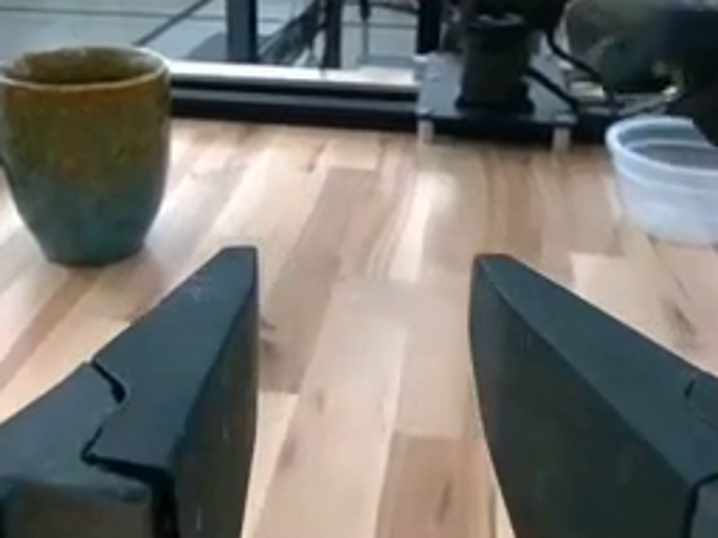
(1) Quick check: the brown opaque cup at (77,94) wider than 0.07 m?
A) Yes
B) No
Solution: A) Yes
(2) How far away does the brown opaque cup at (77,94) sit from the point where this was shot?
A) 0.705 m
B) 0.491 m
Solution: B) 0.491 m
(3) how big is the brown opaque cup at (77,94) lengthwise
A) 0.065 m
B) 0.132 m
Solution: B) 0.132 m
